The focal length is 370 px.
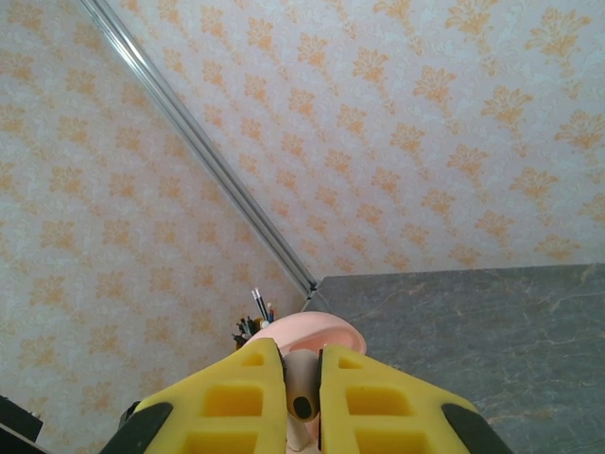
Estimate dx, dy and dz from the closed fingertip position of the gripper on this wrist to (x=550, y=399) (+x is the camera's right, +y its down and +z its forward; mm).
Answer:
(296, 177, 350)

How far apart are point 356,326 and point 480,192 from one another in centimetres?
34.5

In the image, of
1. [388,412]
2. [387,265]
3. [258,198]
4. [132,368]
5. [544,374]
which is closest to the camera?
[388,412]

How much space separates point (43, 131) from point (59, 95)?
7.6cm

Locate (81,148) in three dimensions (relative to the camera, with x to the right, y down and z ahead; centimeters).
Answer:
(-40.4, -13.7, 66.0)

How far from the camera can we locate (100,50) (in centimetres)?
70.6

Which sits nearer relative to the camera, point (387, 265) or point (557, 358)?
point (557, 358)

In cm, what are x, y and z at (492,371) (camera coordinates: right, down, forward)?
(25.9, 20.5, 51.0)

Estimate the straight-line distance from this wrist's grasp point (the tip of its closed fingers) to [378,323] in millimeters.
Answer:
647

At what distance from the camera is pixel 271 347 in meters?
0.086

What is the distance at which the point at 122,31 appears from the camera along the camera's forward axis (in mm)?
720

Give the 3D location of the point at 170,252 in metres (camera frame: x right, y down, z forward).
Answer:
(-0.276, 0.057, 0.749)

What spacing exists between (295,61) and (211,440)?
1.974 feet

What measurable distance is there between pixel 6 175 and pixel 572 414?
33.38 inches

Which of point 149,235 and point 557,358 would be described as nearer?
point 557,358

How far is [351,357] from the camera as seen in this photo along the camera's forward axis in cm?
8.2

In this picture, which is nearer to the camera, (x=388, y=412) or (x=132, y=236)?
(x=388, y=412)

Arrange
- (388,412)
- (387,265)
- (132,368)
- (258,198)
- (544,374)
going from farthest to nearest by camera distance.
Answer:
(258,198)
(387,265)
(132,368)
(544,374)
(388,412)

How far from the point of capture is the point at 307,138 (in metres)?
0.677

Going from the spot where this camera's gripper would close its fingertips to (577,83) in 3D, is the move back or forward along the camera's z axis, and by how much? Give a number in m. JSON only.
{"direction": "forward", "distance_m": 0.328}

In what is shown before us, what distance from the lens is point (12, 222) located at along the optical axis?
576 mm

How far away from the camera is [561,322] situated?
0.510 m

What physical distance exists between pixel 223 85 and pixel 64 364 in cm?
55.4

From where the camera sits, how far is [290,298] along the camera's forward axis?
3.139 ft

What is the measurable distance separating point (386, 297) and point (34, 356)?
61.7 centimetres

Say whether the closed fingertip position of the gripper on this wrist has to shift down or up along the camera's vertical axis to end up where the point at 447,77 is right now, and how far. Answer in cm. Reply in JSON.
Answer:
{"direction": "up", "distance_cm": 23.0}

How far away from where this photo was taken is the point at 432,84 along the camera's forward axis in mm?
504
